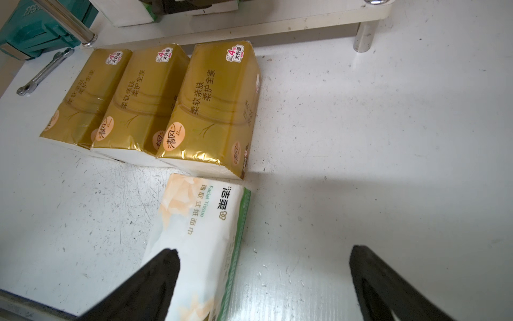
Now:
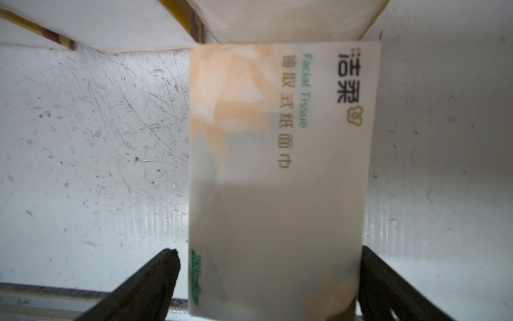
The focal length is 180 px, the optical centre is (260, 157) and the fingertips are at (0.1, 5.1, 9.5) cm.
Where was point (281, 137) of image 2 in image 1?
[192, 219]
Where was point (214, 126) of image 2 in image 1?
[167, 210]
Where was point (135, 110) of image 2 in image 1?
[140, 195]
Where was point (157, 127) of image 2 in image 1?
[147, 205]
